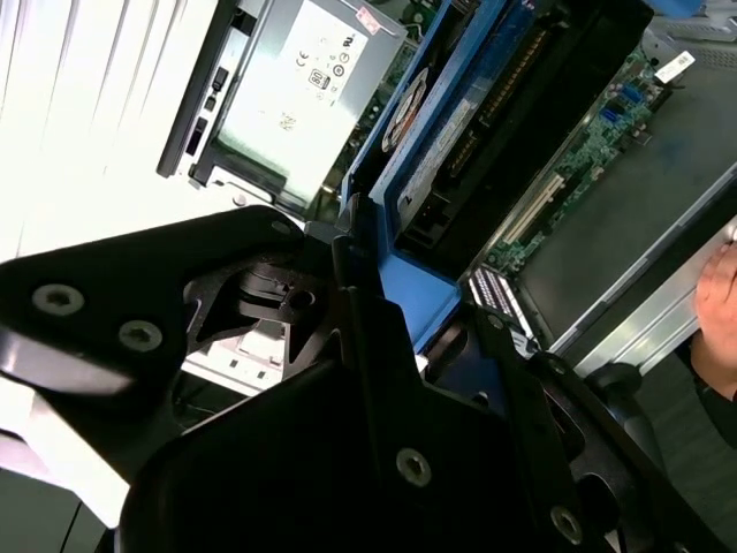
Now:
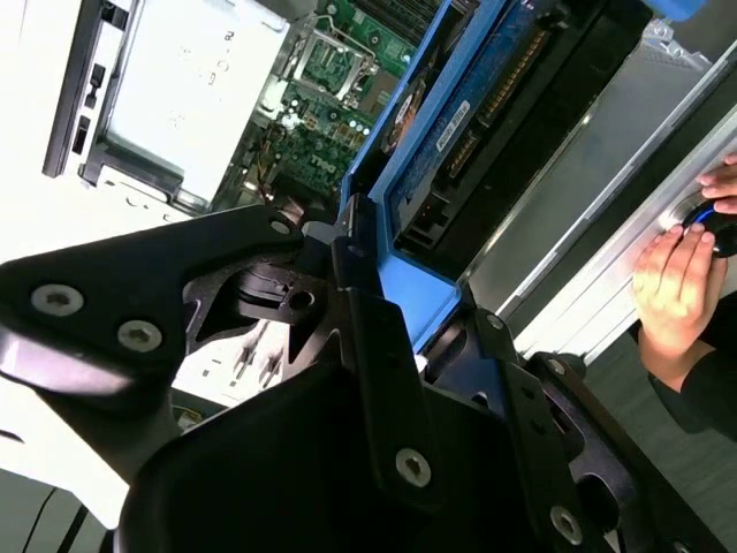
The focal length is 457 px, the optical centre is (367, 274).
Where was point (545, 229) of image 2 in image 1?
[629, 236]
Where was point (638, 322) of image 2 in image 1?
[698, 330]
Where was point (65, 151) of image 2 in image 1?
[180, 151]
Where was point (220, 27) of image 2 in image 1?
[340, 32]
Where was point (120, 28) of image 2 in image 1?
[246, 33]
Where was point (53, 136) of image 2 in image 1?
[171, 137]
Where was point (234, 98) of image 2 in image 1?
[345, 102]
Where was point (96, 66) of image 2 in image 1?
[219, 69]
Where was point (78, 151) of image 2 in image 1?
[192, 152]
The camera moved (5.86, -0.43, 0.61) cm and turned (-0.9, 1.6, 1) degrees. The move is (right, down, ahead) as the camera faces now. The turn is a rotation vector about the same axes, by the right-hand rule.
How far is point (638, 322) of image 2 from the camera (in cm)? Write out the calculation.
Match in image 1: (698, 330)
Lens distortion: small
Corrected for the turn = (698, 330) rotated by (0.9, -1.6, -1) degrees = (679, 316)
Disparity in x = 679 - 638 = 41 px
Pixels from centre = 679 - 367 = 312 px
Depth = (focal length * move right - pixels from centre * move ahead) / disparity = (457 * 5.86 - 312 * 0.61) / 41 = (2678.02 - 190.32) / 41 = 2487.7 / 41 = 60.7 cm
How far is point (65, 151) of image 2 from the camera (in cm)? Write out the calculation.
Match in image 1: (180, 151)
Lens distortion: small
Corrected for the turn = (180, 151) rotated by (0.9, -1.6, -1) degrees = (162, 145)
Disparity in x = 162 - 65 = 97 px
Pixels from centre = 162 - 367 = -205 px
Depth = (focal length * move right - pixels from centre * move ahead) / disparity = (457 * 5.86 - (-205) * 0.61) / 97 = (2678.02 - (-125.05)) / 97 = 2803.07 / 97 = 28.9 cm
